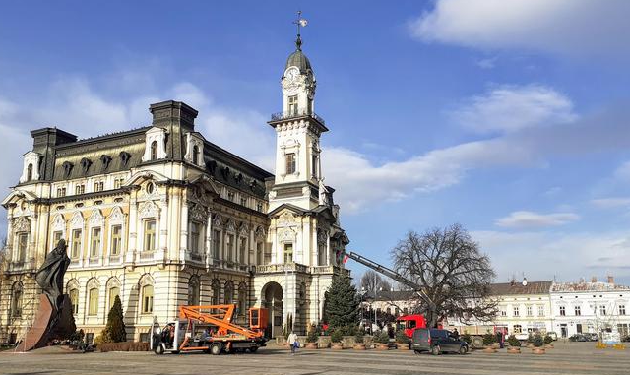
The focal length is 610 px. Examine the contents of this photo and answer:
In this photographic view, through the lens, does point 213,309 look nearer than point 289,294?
Yes

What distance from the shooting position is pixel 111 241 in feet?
174

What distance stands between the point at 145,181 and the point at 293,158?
19180 mm

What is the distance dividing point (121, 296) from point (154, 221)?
6792 mm

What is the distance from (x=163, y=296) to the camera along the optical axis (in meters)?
48.4

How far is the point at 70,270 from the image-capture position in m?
54.4

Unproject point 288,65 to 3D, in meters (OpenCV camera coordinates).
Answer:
(-2.93, -13.71, 68.60)

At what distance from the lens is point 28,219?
57.1m

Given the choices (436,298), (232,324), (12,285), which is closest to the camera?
(232,324)

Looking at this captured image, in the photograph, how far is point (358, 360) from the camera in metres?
31.4

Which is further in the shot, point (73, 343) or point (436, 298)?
point (436, 298)

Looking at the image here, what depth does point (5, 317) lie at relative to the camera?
184ft

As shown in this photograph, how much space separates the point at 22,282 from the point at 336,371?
139 feet

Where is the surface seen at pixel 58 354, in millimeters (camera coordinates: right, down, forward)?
(-16263, 10612, 38658)

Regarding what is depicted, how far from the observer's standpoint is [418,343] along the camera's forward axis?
39385mm

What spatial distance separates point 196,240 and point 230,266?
6053mm

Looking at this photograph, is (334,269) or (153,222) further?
(334,269)

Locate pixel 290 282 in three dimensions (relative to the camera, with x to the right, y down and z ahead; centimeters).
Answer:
(-229, 907, 5797)

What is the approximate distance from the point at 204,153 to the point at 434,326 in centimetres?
3077

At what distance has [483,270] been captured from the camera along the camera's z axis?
68439 millimetres

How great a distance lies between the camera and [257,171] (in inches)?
2615

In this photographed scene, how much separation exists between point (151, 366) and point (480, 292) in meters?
47.8

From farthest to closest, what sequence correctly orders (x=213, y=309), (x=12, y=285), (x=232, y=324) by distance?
1. (x=12, y=285)
2. (x=213, y=309)
3. (x=232, y=324)
